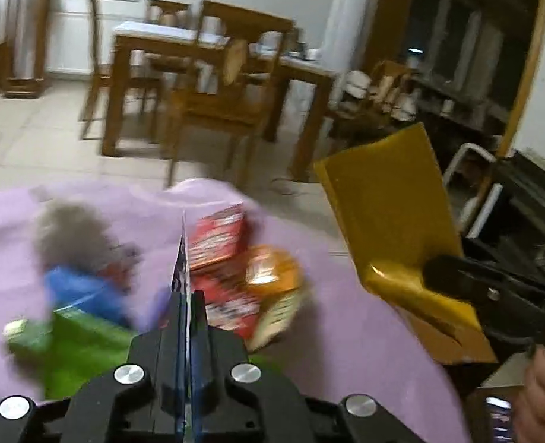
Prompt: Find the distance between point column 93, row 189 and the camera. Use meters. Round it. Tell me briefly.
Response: Roughly 0.4 metres from the viewpoint.

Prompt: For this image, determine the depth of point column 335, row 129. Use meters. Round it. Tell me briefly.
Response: Looks like 3.3 metres.

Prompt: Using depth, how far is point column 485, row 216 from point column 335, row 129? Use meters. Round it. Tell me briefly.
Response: ~1.7 metres

